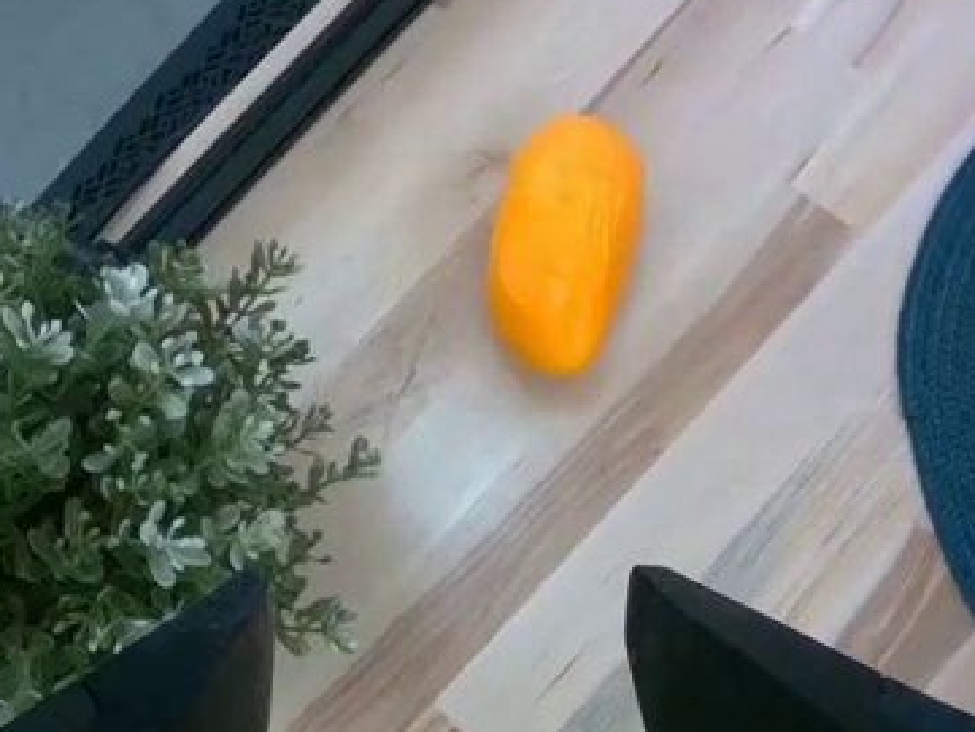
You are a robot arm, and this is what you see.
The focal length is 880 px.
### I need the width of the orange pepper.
Around 2.2 inches.

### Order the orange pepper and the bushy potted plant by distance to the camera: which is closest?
The bushy potted plant.

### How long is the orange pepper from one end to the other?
Around 4.3 inches.

